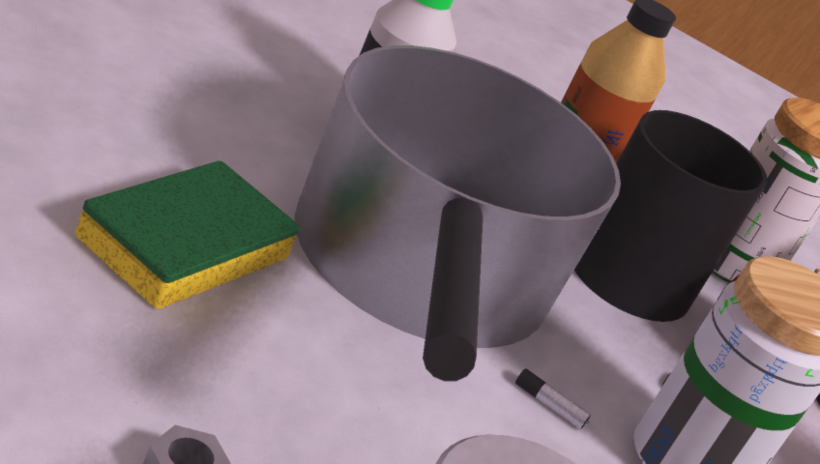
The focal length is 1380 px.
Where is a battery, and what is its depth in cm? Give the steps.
Location: (553, 399)
Edge pixels: (519, 375), (587, 423)
Size in the image = √((587 - 519)² + (423 - 375)²) = 83 px
True size ≈ 4.6 cm
Depth = focal length × true size / size in the image = 1380 × 4.6 / 83 = 76.5 cm
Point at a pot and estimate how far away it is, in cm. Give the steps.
Location: (403, 210)
Edge pixels: (323, 135), (566, 280)
Size in the image = √((566 - 323)² + (280 - 135)²) = 283 px
True size ≈ 16.0 cm
Depth = focal length × true size / size in the image = 1380 × 16.0 / 283 = 78.0 cm
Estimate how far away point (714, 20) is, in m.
3.678
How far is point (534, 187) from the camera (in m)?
0.869
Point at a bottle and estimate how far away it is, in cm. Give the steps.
Location: (622, 74)
Edge pixels: (585, 54), (657, 93)
Size in the image = √((657 - 585)² + (93 - 54)²) = 82 px
True size ≈ 5.5 cm
Depth = focal length × true size / size in the image = 1380 × 5.5 / 82 = 92.6 cm
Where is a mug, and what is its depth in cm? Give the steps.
Location: (670, 216)
Edge pixels: (617, 307), (716, 127)
Size in the image = √((716 - 617)² + (307 - 127)²) = 205 px
True size ≈ 13.4 cm
Depth = focal length × true size / size in the image = 1380 × 13.4 / 205 = 90.2 cm
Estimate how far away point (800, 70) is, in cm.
361.8
